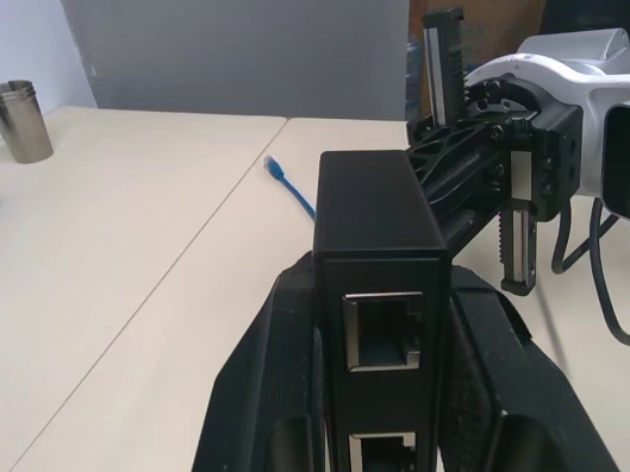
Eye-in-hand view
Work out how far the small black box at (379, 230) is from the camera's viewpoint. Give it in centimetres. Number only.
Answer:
7.5
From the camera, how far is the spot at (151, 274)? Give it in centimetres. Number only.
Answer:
42.2
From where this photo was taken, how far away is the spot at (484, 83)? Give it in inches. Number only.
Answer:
7.0
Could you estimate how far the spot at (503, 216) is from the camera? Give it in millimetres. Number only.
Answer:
174
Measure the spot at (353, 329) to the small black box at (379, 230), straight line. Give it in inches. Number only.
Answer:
0.7
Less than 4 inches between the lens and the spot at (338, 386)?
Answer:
Yes
